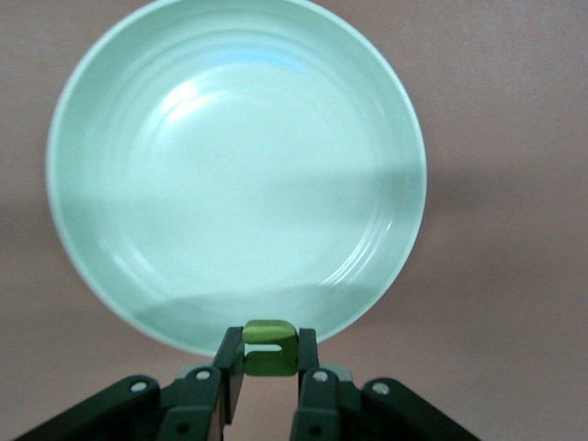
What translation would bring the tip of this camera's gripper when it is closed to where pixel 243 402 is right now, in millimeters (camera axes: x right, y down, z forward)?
(-27, 68, 86)

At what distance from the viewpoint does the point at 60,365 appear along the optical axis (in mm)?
234

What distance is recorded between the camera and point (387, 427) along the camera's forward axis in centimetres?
10.1

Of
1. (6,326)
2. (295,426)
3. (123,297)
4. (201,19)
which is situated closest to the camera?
(295,426)

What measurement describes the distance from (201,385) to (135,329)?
0.143 metres

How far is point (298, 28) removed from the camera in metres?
0.178

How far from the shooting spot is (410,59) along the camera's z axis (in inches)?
8.01

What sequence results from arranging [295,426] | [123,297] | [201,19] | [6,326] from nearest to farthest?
[295,426], [201,19], [123,297], [6,326]

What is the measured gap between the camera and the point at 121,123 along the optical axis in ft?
0.626

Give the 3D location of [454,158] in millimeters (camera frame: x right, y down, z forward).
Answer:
(98, -39, 219)

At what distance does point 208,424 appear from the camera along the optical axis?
87 mm

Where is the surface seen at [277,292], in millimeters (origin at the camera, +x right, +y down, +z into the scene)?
(-12, 45, 224)

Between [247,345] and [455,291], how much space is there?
157 mm

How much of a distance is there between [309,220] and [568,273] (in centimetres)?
18.7

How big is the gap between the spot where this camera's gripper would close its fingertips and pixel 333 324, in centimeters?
6.3

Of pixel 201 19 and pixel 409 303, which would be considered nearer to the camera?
pixel 201 19

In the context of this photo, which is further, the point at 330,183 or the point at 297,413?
the point at 330,183

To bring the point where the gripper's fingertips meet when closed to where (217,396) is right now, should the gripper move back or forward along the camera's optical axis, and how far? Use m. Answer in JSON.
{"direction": "back", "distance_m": 0.057}

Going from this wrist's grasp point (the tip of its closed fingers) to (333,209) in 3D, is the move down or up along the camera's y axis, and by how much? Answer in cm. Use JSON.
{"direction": "up", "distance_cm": 6.8}

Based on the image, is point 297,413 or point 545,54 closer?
point 297,413

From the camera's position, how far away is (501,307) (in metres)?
0.247

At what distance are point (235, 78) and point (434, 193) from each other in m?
0.138

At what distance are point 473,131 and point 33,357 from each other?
1.038ft

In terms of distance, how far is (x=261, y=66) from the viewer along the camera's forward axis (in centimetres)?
19.1

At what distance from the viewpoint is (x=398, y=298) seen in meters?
0.239

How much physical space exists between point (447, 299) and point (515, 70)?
14.9 cm

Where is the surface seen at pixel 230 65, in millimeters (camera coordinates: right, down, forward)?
(-35, -84, 190)
